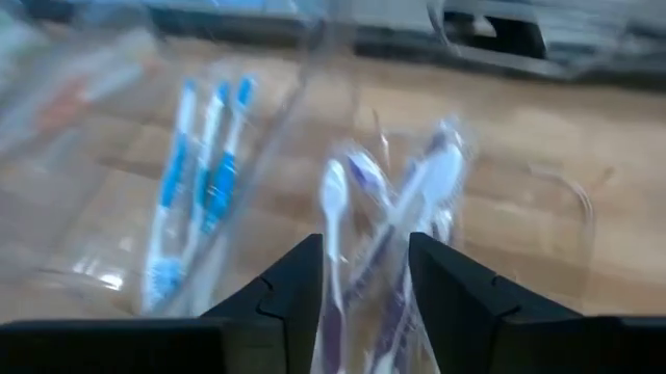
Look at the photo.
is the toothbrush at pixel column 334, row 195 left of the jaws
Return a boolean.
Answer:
True
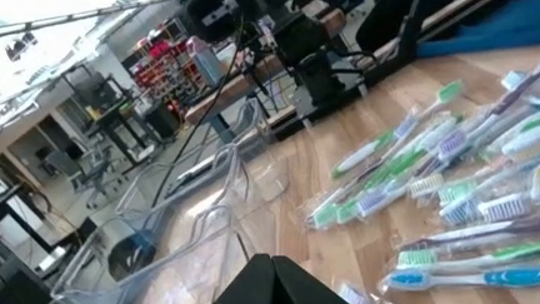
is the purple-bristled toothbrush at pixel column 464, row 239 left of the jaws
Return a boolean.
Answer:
False
